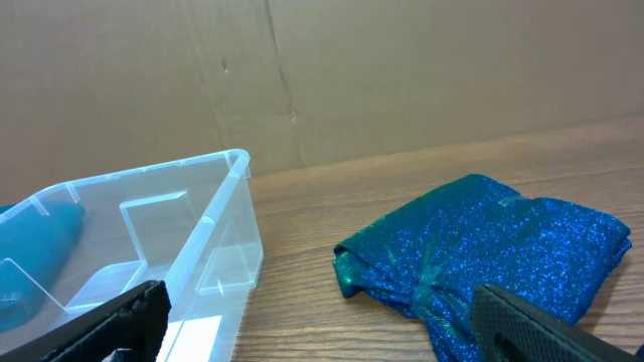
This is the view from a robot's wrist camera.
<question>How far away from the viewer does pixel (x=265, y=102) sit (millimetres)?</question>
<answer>About 606 mm from the camera.</answer>
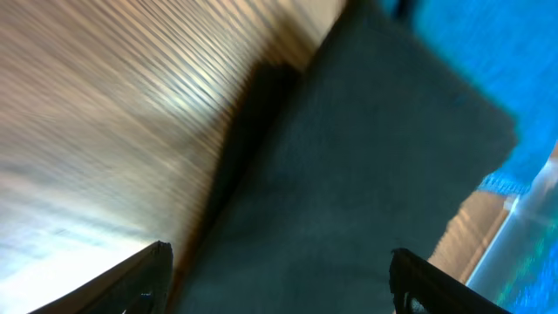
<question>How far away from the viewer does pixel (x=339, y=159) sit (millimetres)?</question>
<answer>About 133 mm from the camera.</answer>
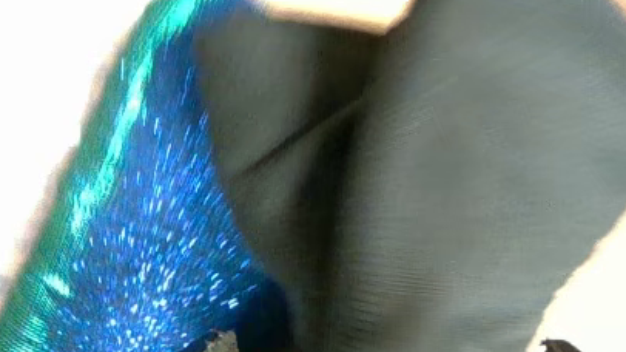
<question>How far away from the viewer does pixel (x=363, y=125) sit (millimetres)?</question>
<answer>About 186 mm from the camera.</answer>
